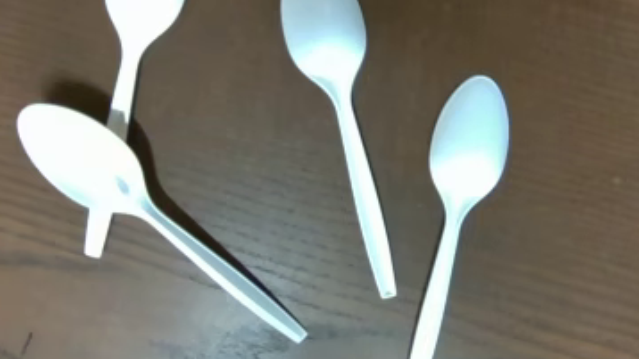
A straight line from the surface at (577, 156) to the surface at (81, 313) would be 26.0cm long.
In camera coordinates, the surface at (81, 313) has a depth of 29.6cm.
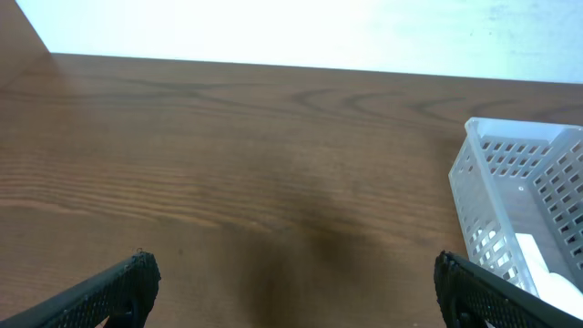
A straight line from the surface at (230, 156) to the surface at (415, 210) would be 25.3cm long.
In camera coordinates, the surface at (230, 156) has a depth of 41.5cm.
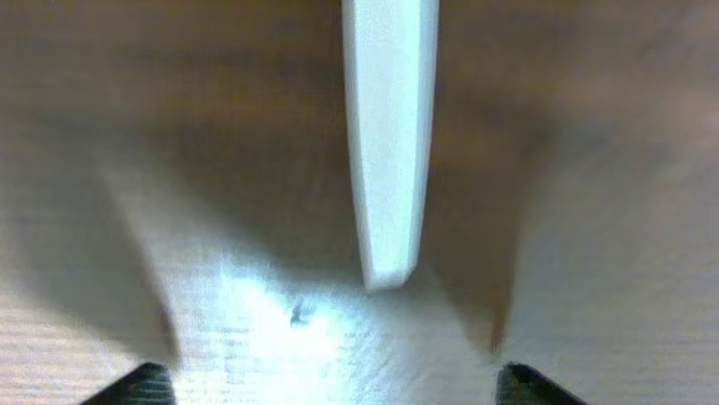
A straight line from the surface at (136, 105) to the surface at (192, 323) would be 4.4cm long.
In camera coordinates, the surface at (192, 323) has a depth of 9.2cm.
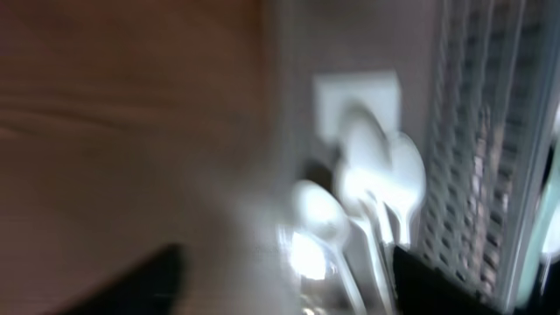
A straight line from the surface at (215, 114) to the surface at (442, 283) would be 18.7cm long.
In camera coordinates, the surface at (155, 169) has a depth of 22.9cm.
